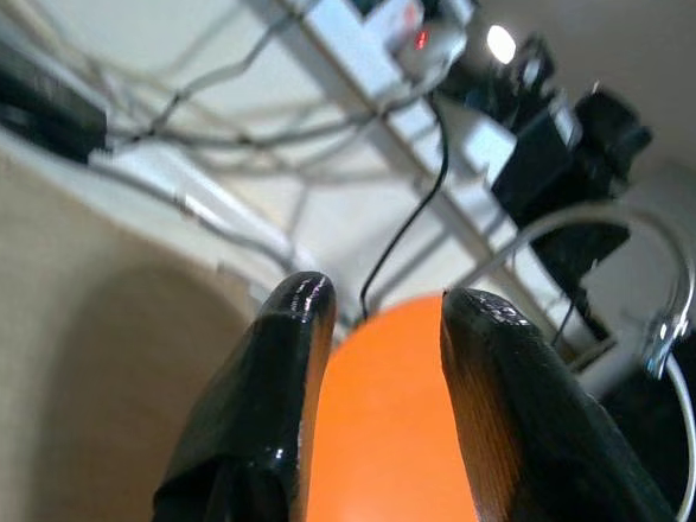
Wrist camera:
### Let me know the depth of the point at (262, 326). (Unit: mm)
76 millimeters.

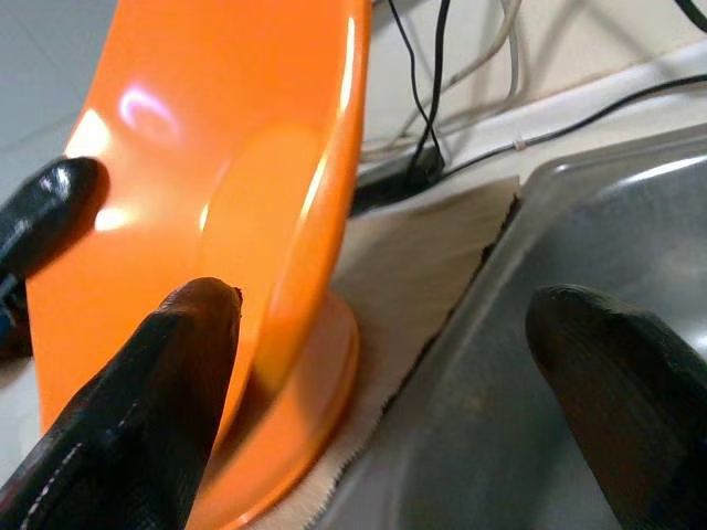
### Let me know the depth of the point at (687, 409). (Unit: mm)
58 millimeters.

